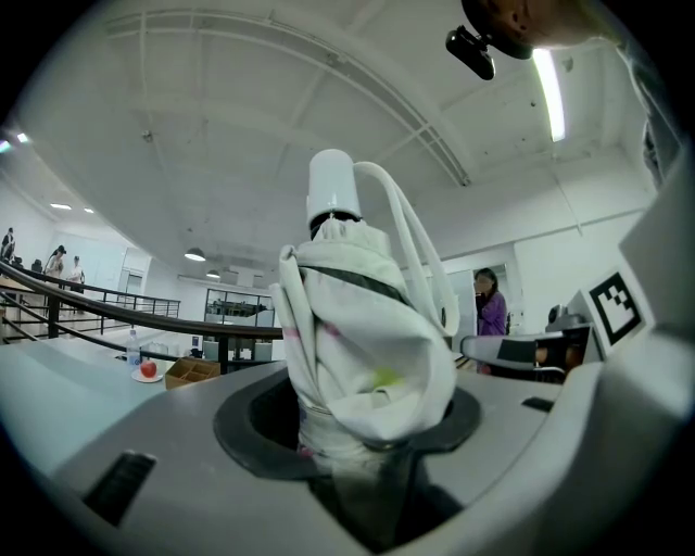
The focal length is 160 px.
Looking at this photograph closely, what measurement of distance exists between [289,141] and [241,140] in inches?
31.86

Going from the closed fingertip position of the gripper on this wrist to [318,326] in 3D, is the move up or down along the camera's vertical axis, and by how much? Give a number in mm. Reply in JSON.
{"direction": "up", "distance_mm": 31}

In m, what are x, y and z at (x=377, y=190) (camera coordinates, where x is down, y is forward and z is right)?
(-1.834, 3.177, 0.643)

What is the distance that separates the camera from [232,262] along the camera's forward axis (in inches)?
213.52

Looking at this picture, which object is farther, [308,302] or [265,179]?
[265,179]

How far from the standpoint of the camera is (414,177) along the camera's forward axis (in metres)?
2.81

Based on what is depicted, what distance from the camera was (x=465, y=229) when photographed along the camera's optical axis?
2534 mm

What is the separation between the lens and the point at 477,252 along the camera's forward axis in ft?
7.95

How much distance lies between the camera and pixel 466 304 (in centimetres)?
400.0

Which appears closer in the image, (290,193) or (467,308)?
(290,193)

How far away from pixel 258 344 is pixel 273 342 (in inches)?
27.48

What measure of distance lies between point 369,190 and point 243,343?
7968 millimetres

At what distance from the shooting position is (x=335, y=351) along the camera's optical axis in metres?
0.07

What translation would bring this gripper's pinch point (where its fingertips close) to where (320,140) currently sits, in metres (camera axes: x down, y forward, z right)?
(-2.234, 2.029, -0.418)

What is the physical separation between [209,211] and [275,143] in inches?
101.83

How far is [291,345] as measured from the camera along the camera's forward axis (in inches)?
2.80

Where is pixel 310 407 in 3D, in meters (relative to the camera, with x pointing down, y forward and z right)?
(0.062, 0.065, -0.018)

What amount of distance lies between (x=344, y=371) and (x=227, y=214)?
15.954ft

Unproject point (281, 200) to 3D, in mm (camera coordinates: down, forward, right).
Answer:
(-1767, 3395, -1482)

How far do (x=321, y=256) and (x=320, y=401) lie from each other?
0.226ft

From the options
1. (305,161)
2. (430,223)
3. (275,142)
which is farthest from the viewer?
(430,223)

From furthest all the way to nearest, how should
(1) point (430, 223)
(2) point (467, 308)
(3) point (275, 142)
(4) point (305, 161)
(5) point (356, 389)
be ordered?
1. (2) point (467, 308)
2. (1) point (430, 223)
3. (4) point (305, 161)
4. (3) point (275, 142)
5. (5) point (356, 389)

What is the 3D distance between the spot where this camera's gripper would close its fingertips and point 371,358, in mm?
42

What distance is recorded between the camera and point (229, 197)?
301.8cm

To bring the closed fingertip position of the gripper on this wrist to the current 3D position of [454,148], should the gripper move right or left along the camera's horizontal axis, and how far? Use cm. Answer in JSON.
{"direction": "right", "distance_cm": 162.4}

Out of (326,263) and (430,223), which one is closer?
(326,263)

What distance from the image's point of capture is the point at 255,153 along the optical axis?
222.2cm
